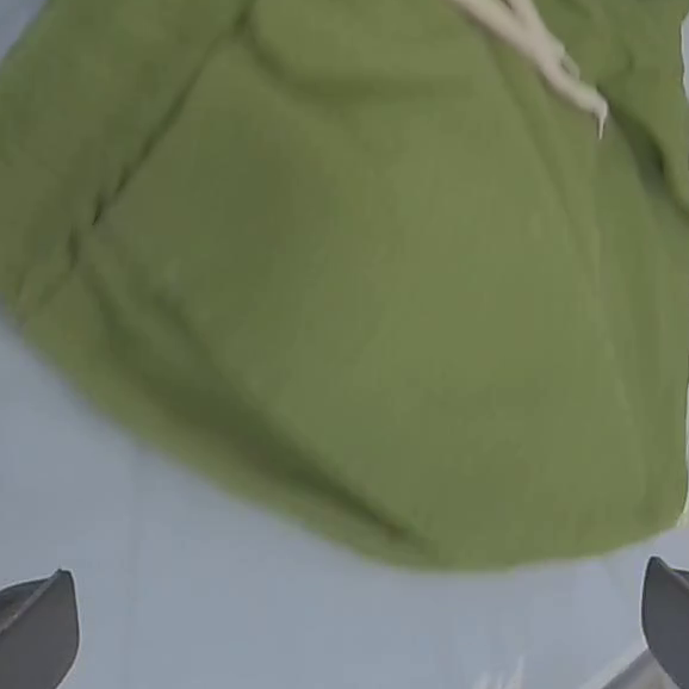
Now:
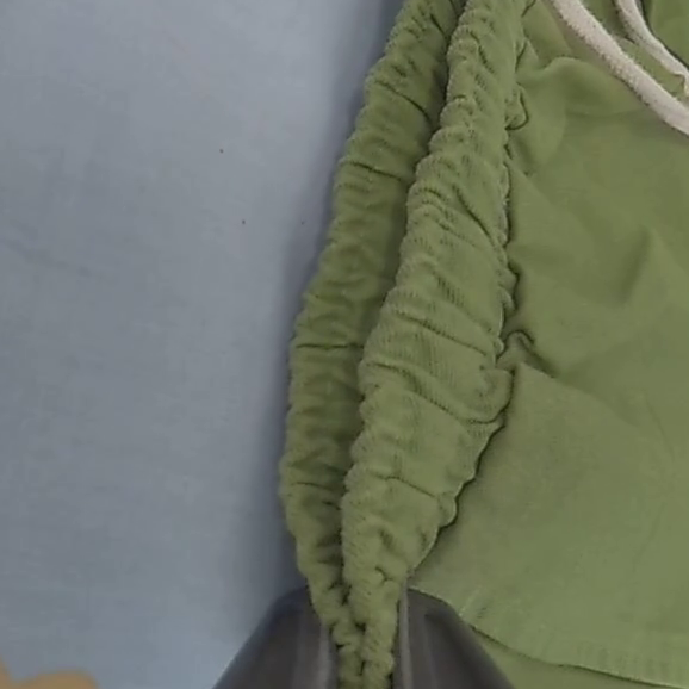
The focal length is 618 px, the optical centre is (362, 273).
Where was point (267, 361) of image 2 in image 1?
out of view
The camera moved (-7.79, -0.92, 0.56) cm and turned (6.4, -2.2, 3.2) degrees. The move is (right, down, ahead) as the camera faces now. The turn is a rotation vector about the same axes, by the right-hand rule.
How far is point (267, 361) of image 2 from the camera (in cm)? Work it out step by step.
In image 1: out of view, so can't triangulate
Depth ≈ 9.8 cm
